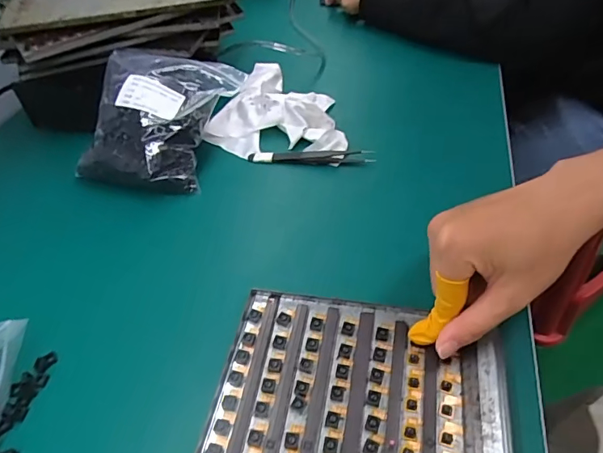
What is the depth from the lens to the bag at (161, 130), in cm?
47.0
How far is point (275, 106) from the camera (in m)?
0.500
